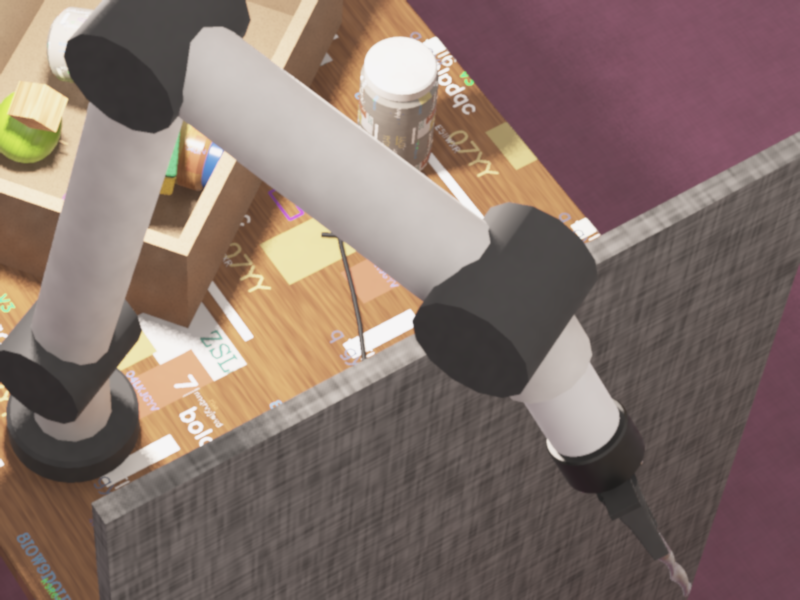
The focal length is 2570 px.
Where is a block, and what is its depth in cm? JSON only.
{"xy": [37, 106], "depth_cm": 239.2}
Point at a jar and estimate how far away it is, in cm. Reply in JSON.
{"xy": [400, 98], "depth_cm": 240.1}
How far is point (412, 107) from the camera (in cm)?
241.1
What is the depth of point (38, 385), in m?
2.188
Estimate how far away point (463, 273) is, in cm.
171.6
